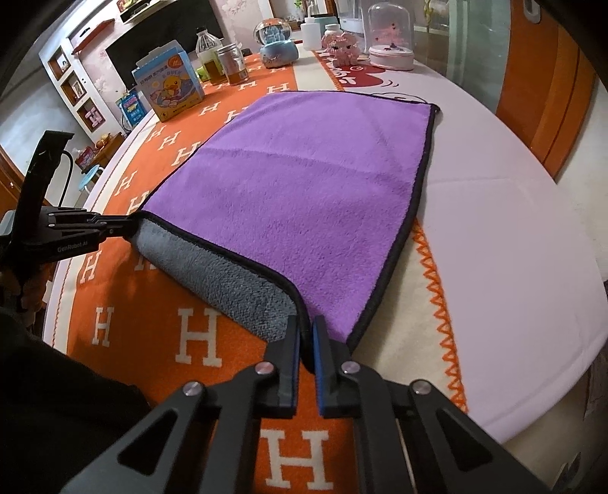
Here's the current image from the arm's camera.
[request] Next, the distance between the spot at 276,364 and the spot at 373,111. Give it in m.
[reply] 0.304 m.
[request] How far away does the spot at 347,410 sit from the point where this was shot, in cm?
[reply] 6.5 cm.
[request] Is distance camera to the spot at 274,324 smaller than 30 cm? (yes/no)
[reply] Yes.
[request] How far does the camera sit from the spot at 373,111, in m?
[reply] 0.248 m.
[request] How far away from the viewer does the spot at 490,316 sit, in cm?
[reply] 12.4 cm.
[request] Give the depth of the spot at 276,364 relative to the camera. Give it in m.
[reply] 0.084 m.
